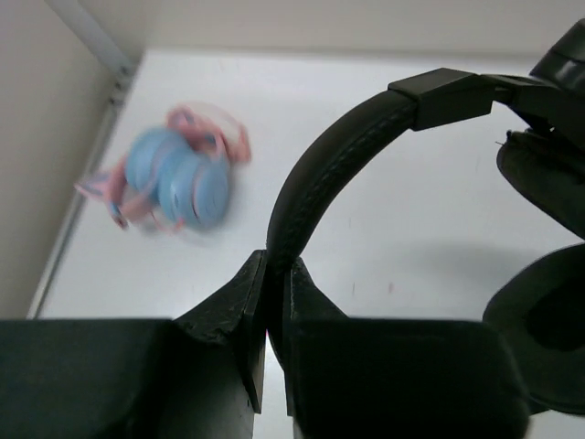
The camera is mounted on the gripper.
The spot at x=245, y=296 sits 9.3 centimeters from the camera.
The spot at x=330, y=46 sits 48.7 centimeters from the camera.
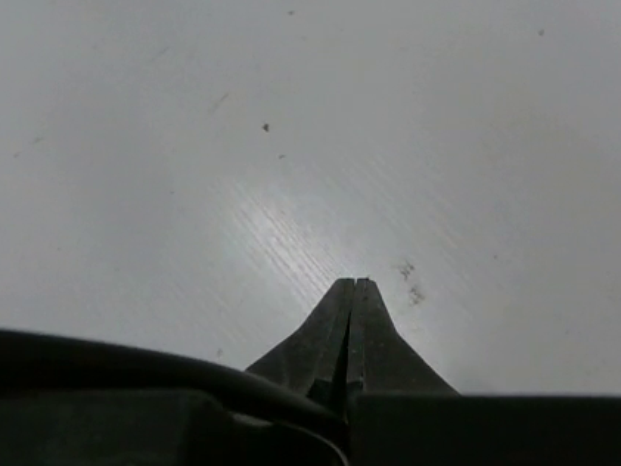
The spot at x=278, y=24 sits 39.1 centimeters from the camera.
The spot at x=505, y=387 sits 28.6 centimeters from the camera.
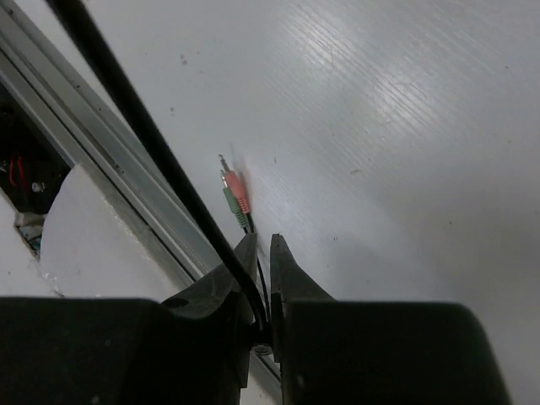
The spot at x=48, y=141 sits 34.4 centimeters from the camera.
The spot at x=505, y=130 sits 17.8 centimeters from the camera.
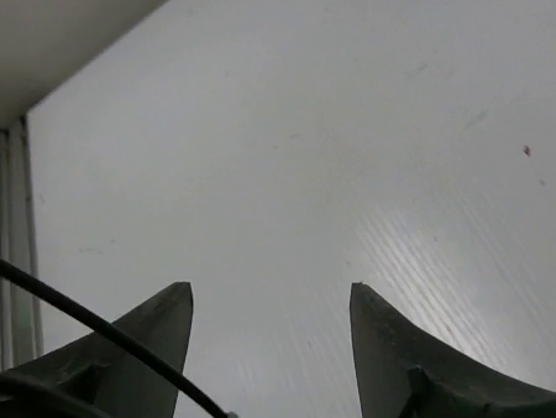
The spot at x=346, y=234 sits 32.0 centimeters from the camera.
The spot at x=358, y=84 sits 37.4 centimeters from the camera.
